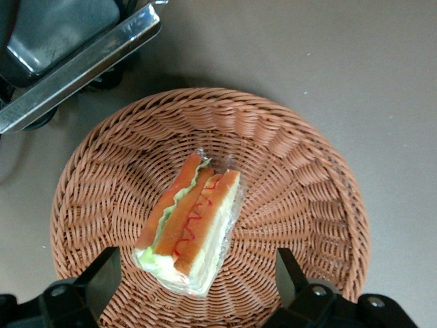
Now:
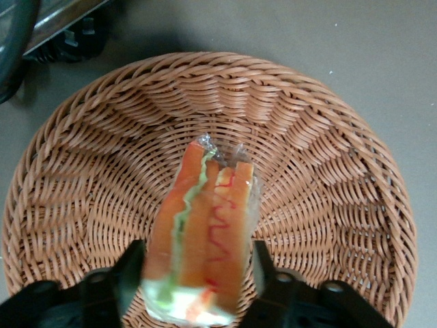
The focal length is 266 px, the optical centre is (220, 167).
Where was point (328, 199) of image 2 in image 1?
[304, 197]
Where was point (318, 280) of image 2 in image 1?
[299, 262]
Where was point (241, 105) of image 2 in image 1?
[231, 124]
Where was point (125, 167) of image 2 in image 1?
[140, 173]
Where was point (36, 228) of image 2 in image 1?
[75, 223]
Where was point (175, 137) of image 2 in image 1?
[180, 150]
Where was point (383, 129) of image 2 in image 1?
[350, 138]
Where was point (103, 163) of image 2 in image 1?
[123, 171]
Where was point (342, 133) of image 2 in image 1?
[307, 147]
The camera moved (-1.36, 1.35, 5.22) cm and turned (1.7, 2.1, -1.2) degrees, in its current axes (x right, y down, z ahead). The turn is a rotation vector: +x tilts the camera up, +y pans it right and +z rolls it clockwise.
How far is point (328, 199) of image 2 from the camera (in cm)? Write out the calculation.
Same point in image 1: (304, 197)
Lens distortion: small
Corrected for the turn = (304, 197) rotated by (-1.7, -2.1, 1.2) degrees = (293, 206)
Disparity in x = 293 − 328 = -35 px
Pixels from centre = 293 − 220 = 73 px
Depth = (focal length × move right − pixels from centre × move ahead) / disparity = (266 × (-1.36) − 73 × 5.22) / (-35) = (-361.76 − 381.06) / (-35) = -742.82 / (-35) = 21.2 cm
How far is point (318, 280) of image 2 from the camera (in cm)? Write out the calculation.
Same point in image 1: (299, 262)
Lens distortion: small
Corrected for the turn = (299, 262) rotated by (-1.7, -2.1, 1.2) degrees = (287, 272)
Disparity in x = 287 − 318 = -31 px
Pixels from centre = 287 − 220 = 67 px
Depth = (focal length × move right − pixels from centre × move ahead) / disparity = (266 × (-1.36) − 67 × 5.22) / (-31) = (-361.76 − 349.74) / (-31) = -711.5 / (-31) = 23.0 cm
